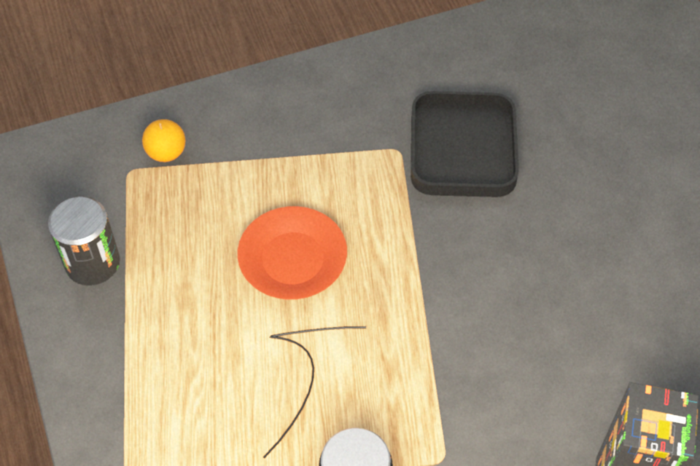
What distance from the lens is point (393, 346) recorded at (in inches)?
60.68

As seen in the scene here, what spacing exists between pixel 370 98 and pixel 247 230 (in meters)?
0.297

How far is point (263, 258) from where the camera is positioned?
1609 mm

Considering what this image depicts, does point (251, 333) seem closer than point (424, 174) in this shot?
Yes

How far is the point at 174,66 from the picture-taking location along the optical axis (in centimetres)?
295.4

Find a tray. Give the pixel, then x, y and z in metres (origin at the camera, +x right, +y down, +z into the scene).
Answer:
(464, 144), at (0.163, -0.127, 1.715)

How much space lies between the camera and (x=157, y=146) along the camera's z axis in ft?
5.442

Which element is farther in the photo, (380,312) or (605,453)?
(380,312)

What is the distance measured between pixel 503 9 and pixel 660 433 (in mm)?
829

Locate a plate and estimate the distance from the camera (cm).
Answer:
(292, 253), 161.3 cm

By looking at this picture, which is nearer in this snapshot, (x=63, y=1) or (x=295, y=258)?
(x=295, y=258)

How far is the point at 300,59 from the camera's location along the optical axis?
5.924ft

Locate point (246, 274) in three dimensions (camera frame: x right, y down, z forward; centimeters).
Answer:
(-13.6, 5.5, 157.7)

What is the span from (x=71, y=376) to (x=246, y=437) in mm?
241

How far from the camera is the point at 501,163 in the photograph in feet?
5.566

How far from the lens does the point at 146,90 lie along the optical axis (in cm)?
291.3

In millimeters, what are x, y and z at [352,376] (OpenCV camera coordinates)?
(3, 182, 1518)

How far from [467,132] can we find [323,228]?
0.875ft

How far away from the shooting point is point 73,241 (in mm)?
1503
